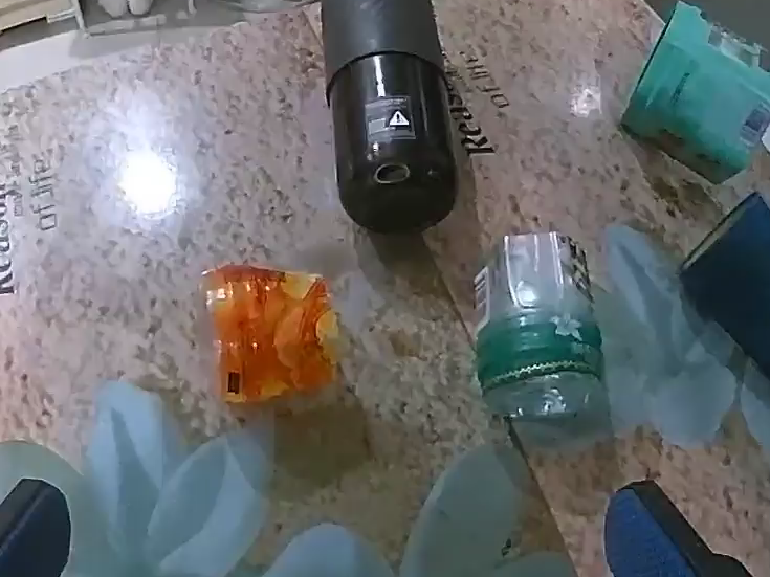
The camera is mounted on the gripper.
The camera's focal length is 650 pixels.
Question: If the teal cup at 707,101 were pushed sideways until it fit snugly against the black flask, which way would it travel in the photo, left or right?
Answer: Left.

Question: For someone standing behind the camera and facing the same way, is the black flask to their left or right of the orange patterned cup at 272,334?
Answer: Right.

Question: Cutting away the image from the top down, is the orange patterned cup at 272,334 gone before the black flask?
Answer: No.

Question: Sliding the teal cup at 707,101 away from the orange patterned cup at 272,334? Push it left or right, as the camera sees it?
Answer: Right.

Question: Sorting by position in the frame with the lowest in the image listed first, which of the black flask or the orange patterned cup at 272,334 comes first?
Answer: The orange patterned cup.

